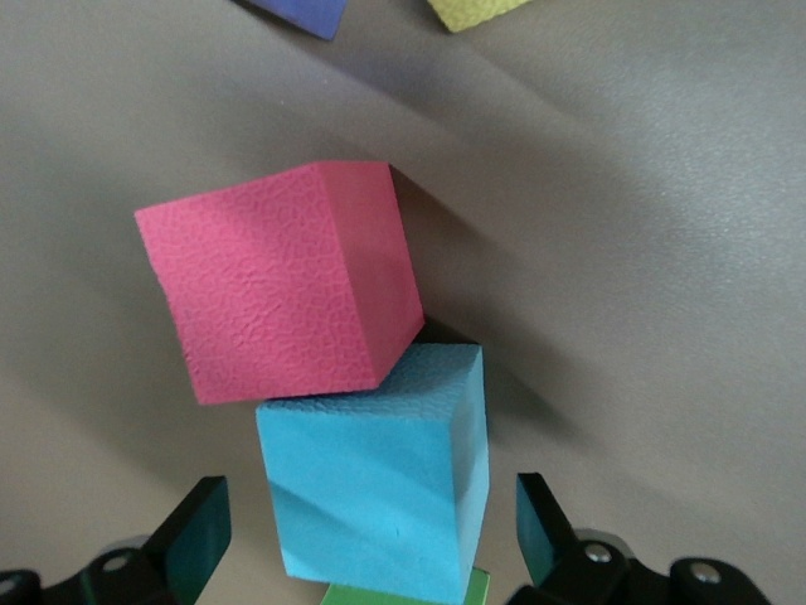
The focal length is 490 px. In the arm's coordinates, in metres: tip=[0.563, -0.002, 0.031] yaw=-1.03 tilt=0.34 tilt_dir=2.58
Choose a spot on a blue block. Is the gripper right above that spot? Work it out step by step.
Blue block: at (379, 473)
Going straight down, the gripper lands at: (373, 481)
Gap right in the image ≈ 0.010 m
Gap up in the image ≈ 0.019 m
Image right, in the arm's axes = (cos(yaw), sin(yaw)) = (cos(-1.03), sin(-1.03)) = (0.515, -0.857)
Image up, in the arm's axes = (-sin(yaw), cos(yaw)) = (0.857, 0.515)
Move = gap right · image right + gap up · image up = 0.010 · (0.515, -0.857) + 0.019 · (0.857, 0.515) = (0.021, 0.001) m
Target = tip + move = (0.563, -0.002) + (0.021, 0.001) = (0.584, -0.001) m
Distance to move = √(0.021² + 0.001²) = 0.021 m
Lined up (within 0.02 m)? 0.021 ≥ 0.02, so no
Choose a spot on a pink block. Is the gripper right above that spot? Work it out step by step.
Pink block: at (283, 270)
Going straight down, the gripper lands at: (373, 481)
Gap right in the image ≈ -0.016 m
Gap up in the image ≈ 0.076 m
Image right, in the arm's axes = (cos(yaw), sin(yaw)) = (cos(-1.03), sin(-1.03)) = (0.515, -0.857)
Image up, in the arm's axes = (-sin(yaw), cos(yaw)) = (0.857, 0.515)
Move = gap right · image right + gap up · image up = -0.016 · (0.515, -0.857) + 0.076 · (0.857, 0.515) = (0.057, 0.053) m
Target = tip + move = (0.563, -0.002) + (0.057, 0.053) = (0.620, 0.051) m
Distance to move = √(0.057² + 0.053²) = 0.078 m
Lined up (within 0.02 m)? 0.078 ≥ 0.02, so no
